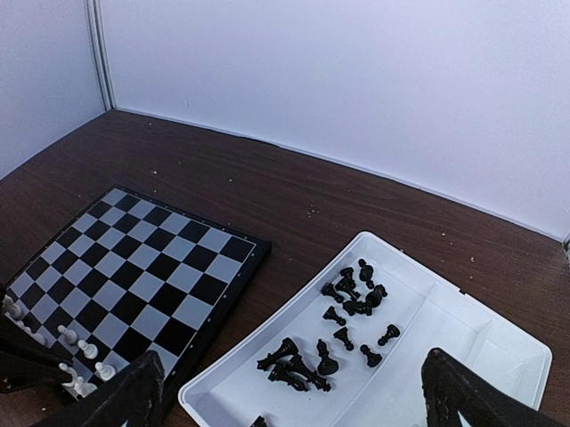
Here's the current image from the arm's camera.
Operator: Depth of the point at [239, 370] from the viewer?
(A) 12.0 cm
(B) 25.2 cm
Robot: (B)
Operator: Between the point at [518, 219] and the point at [190, 245], what's the distance?
(A) 162.9 cm
(B) 56.5 cm
(C) 80.4 cm
(D) 114.5 cm
Robot: (B)
Operator: Which one is farther, camera-wise: the point at [377, 275] or the point at [211, 215]?
(A) the point at [211, 215]
(B) the point at [377, 275]
Robot: (A)
Operator: Work out how far the point at [211, 215] is from the point at [239, 370].
(A) 22.3 cm
(B) 11.4 cm
Robot: (A)
Operator: Need to know how much deeper the point at [518, 219] is than the point at [190, 245].
(A) 22.6 cm
(B) 11.1 cm
Robot: (B)
Operator: Depth estimate for the point at [233, 108], please.
(A) 59.4 cm
(B) 89.9 cm
Robot: (A)
Operator: What's the z-distance of the point at [185, 15] from the camera?
(A) 17.0 cm
(B) 29.2 cm
(C) 50.2 cm
(D) 9.9 cm
Robot: (C)
Operator: Report the point-to-point distance between the point at [233, 108] and the point at [377, 275].
(A) 44.0 cm
(B) 79.6 cm
Robot: (A)
